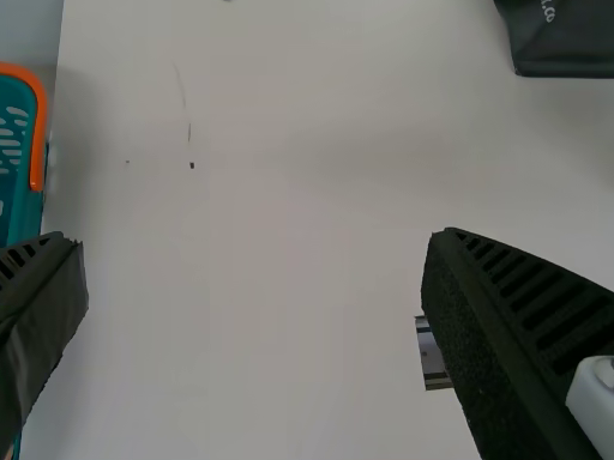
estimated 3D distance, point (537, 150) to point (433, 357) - 10 inches
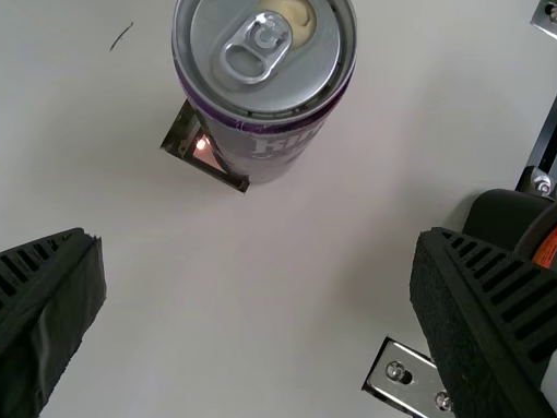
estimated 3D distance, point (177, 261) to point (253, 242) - 2 inches
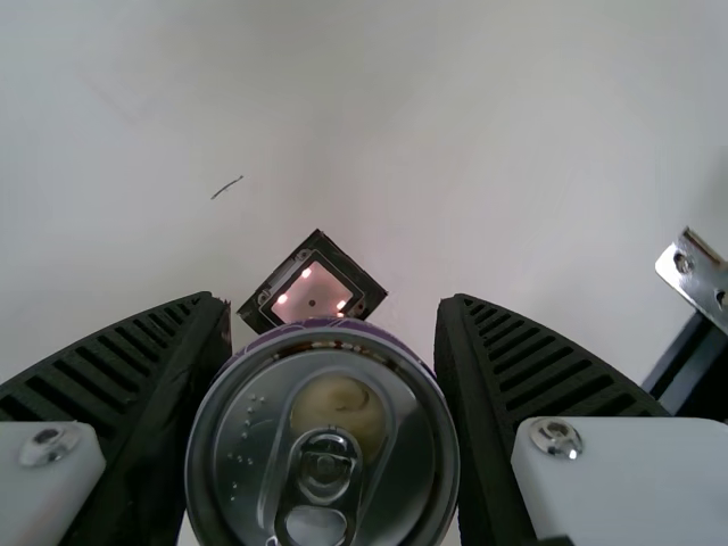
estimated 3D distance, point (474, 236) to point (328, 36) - 6 inches
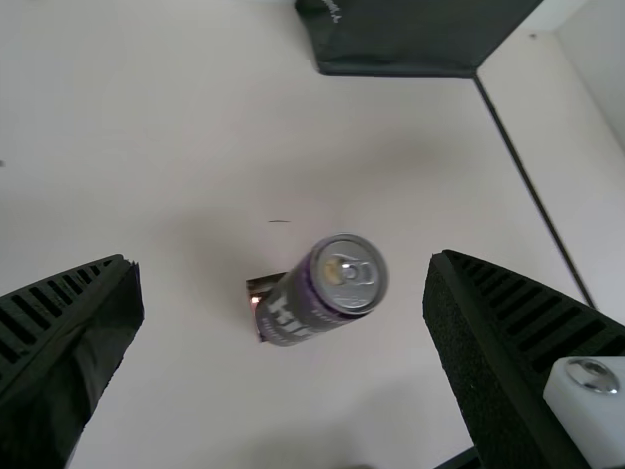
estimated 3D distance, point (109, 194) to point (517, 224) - 20 inches
